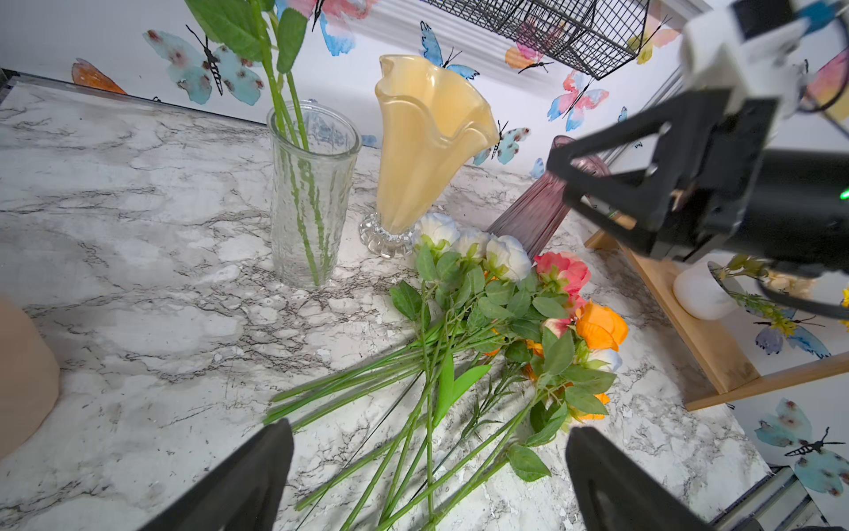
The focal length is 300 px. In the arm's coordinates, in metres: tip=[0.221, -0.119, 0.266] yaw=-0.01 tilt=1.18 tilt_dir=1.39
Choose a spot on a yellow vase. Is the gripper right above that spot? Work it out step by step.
Yellow vase: pixel (426, 155)
Spot straight below the gripper: (326, 498)
Gap right in the image: about 0.023 m
Gap up in the image: about 0.262 m
Image right, in the arm's axes = (cos(yaw), sin(yaw)) = (cos(-0.01), sin(-0.01)) = (1.000, -0.010)
Image up, in the arm's axes = (-sin(yaw), cos(yaw)) = (0.010, 1.000)
Move = gap right * image right + gap up * image up = 0.023 * (1.000, -0.010) + 0.262 * (0.010, 1.000) = (0.026, 0.262) m
New position = tip + move = (0.221, -0.119) + (0.026, 0.262) = (0.247, 0.143) m
Distance to move = sqrt(0.026^2 + 0.262^2) = 0.263 m
Lined up (within 0.02 m)? 0.263 >= 0.02, so no
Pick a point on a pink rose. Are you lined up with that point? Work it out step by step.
Pink rose: pixel (561, 268)
Spot straight below the gripper: (326, 498)
Gap right in the image: about 0.286 m
Gap up in the image: about 0.270 m
Image right, in the arm's axes = (cos(yaw), sin(yaw)) = (cos(-0.01), sin(-0.01)) = (1.000, -0.010)
Image up, in the arm's axes = (-sin(yaw), cos(yaw)) = (0.010, 1.000)
Move = gap right * image right + gap up * image up = 0.286 * (1.000, -0.010) + 0.270 * (0.010, 1.000) = (0.289, 0.267) m
New position = tip + move = (0.221, -0.119) + (0.289, 0.267) = (0.510, 0.148) m
Distance to move = sqrt(0.289^2 + 0.267^2) = 0.393 m
Lined up (within 0.02 m)? 0.393 >= 0.02, so no
